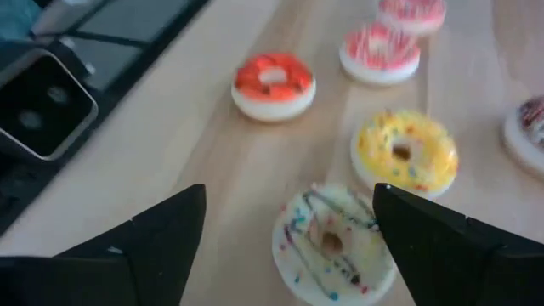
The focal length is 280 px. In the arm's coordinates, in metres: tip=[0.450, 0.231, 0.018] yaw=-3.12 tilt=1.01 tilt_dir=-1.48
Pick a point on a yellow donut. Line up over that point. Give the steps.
Yellow donut: pixel (405, 151)
Spot straight below the gripper: (297, 205)
Error right in the picture ≈ 0.053 m
Error up in the picture ≈ 0.029 m
Picture right, in the arm's axes = (cos(yaw), sin(yaw)) = (cos(-3.12), sin(-3.12)) = (-1.000, -0.022)
Picture up, in the arm's axes = (-sin(yaw), cos(yaw)) = (0.022, -1.000)
Move = error right * picture right + error up * picture up = 0.053 * (-1.000, -0.022) + 0.029 * (0.022, -1.000) = (-0.052, -0.030) m
Target = tip + move = (0.450, 0.231) + (-0.052, -0.030) = (0.398, 0.201) m
Distance to move = sqrt((-0.052)^2 + (-0.030)^2) = 0.060 m
Lined up already (within 0.02 m)? 0.060 >= 0.02, so no
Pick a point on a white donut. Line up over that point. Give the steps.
White donut: pixel (333, 242)
Spot straight below the gripper: (297, 205)
Error right in the picture ≈ 0.013 m
Error up in the picture ≈ -0.015 m
Picture right, in the arm's axes = (cos(yaw), sin(yaw)) = (cos(-3.12), sin(-3.12)) = (-1.000, -0.022)
Picture up, in the arm's axes = (-sin(yaw), cos(yaw)) = (0.022, -1.000)
Move = error right * picture right + error up * picture up = 0.013 * (-1.000, -0.022) + (-0.015) * (0.022, -1.000) = (-0.013, 0.015) m
Target = tip + move = (0.450, 0.231) + (-0.013, 0.015) = (0.437, 0.246) m
Distance to move = sqrt((-0.013)^2 + 0.015^2) = 0.01985 m
Lined up already (within 0.02 m)? 0.01985 < 0.02, so yes
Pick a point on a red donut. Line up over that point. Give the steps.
Red donut: pixel (273, 85)
Spot straight below the gripper: (297, 205)
Error right in the picture ≈ -0.009 m
Error up in the picture ≈ 0.071 m
Picture right, in the arm's axes = (cos(yaw), sin(yaw)) = (cos(-3.12), sin(-3.12)) = (-1.000, -0.022)
Picture up, in the arm's axes = (-sin(yaw), cos(yaw)) = (0.022, -1.000)
Move = error right * picture right + error up * picture up = -0.009 * (-1.000, -0.022) + 0.071 * (0.022, -1.000) = (0.011, -0.071) m
Target = tip + move = (0.450, 0.231) + (0.011, -0.071) = (0.461, 0.160) m
Distance to move = sqrt(0.011^2 + (-0.071)^2) = 0.072 m
Lined up already (within 0.02 m)? 0.072 >= 0.02, so no
